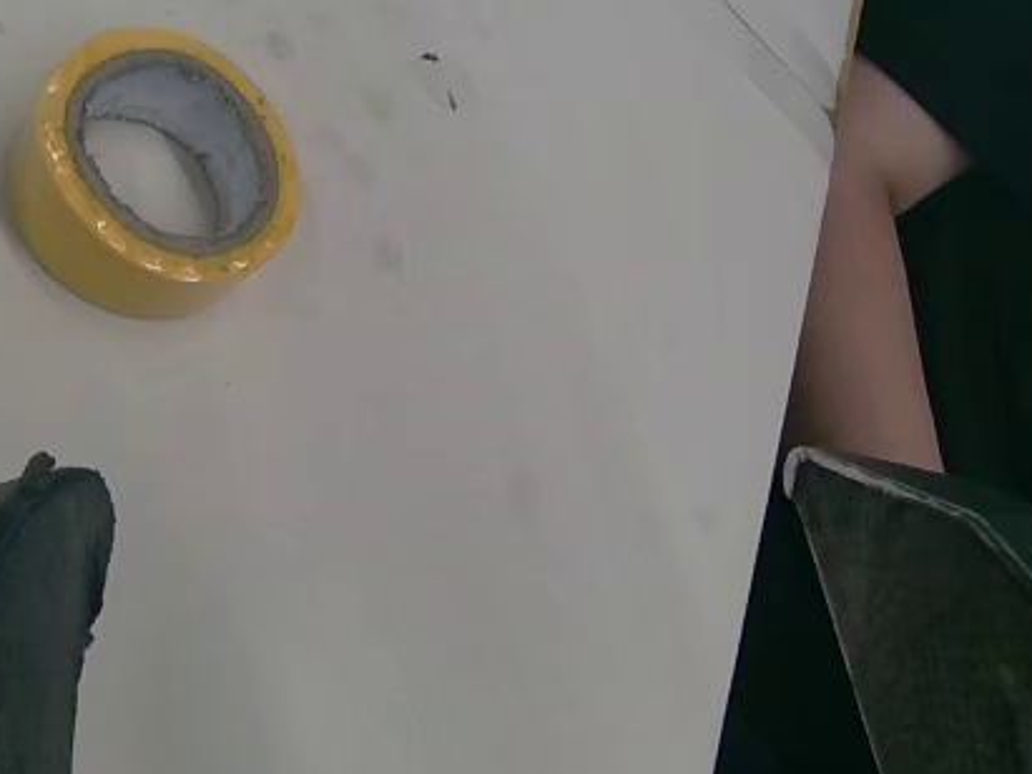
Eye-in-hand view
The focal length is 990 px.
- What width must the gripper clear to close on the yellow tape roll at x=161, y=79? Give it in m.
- 0.042 metres
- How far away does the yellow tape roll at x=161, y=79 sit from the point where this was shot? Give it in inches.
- 6.4 inches
